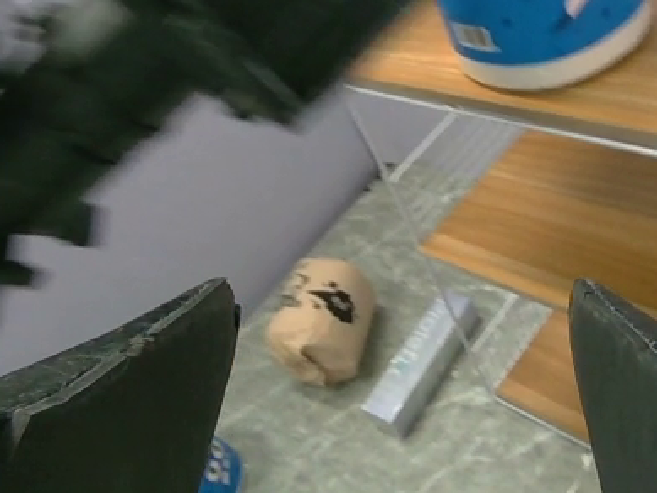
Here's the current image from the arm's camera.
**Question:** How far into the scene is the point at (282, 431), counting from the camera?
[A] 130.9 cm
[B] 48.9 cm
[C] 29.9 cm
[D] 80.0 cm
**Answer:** D

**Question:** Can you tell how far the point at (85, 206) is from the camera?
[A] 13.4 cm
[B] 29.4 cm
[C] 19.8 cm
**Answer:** B

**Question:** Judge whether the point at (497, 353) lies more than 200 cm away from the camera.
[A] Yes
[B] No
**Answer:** B

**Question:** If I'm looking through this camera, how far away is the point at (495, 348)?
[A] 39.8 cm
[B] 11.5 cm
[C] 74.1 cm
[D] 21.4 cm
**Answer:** C

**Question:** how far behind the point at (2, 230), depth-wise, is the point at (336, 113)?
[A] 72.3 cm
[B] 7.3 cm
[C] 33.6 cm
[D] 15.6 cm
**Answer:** A

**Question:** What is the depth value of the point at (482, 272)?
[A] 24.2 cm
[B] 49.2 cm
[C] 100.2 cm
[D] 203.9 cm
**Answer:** B

